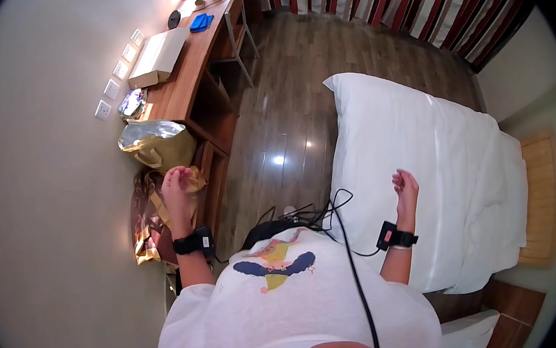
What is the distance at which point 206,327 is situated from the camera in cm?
19.2

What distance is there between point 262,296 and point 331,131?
143.3cm

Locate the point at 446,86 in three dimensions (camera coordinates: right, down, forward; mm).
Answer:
(1762, -916, 1469)

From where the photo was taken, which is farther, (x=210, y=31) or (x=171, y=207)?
(x=210, y=31)

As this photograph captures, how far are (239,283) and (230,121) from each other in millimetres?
1359

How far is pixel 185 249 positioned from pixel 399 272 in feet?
1.613

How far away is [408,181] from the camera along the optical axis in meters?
0.462

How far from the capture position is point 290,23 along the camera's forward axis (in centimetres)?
163.2

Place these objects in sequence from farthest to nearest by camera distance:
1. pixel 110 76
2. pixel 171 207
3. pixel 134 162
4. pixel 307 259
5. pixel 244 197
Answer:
1. pixel 244 197
2. pixel 134 162
3. pixel 110 76
4. pixel 171 207
5. pixel 307 259

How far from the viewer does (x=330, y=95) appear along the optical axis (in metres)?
1.523

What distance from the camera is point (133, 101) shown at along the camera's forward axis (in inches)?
31.90

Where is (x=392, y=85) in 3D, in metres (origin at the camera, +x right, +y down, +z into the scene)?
(0.716, -0.548, 1.057)

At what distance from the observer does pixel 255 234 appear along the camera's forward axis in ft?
1.772

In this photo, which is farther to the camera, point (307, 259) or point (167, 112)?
point (167, 112)

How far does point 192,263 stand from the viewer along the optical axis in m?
0.384

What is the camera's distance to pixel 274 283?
0.250 meters

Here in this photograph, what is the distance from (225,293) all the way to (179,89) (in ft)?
3.022

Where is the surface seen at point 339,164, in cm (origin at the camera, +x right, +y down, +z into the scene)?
(31.6, -4.8, 103.7)

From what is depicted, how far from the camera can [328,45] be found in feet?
5.180

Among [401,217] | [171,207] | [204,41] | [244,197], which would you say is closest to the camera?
[171,207]

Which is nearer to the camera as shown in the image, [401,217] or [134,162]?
[401,217]

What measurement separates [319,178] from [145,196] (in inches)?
45.43

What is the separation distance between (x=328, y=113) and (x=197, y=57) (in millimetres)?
1039
